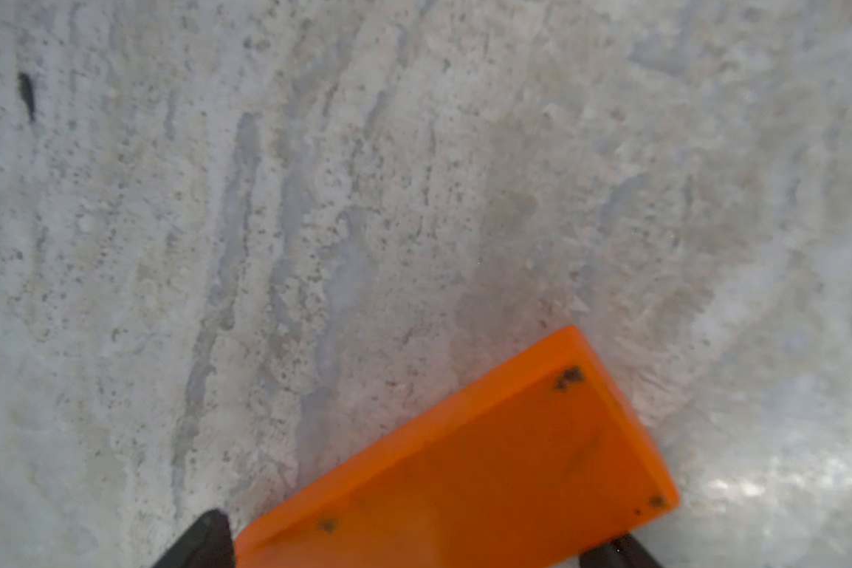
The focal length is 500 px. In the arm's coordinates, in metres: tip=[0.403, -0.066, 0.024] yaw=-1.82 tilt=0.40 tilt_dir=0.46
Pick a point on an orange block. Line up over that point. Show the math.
Orange block: at (447, 511)
Where the gripper would land: (409, 529)
Offset right in the image: about 0.009 m
Offset up in the image: about 0.009 m
Image right, in the arm's axes = (cos(yaw), sin(yaw)) = (cos(-1.82), sin(-1.82)) = (-0.247, -0.969)
Image up, in the arm's axes = (-sin(yaw), cos(yaw)) = (0.969, -0.247)
Move = offset right * image right + offset up * image up = 0.009 * (-0.247, -0.969) + 0.009 * (0.969, -0.247) = (0.006, -0.011) m
Goal = tip + move = (0.403, -0.066) + (0.006, -0.011) = (0.409, -0.077) m
Length of the move = sqrt(0.006^2 + (-0.011)^2) = 0.013 m
Lined up before moving (within 0.02 m)? 0.013 < 0.02, so yes
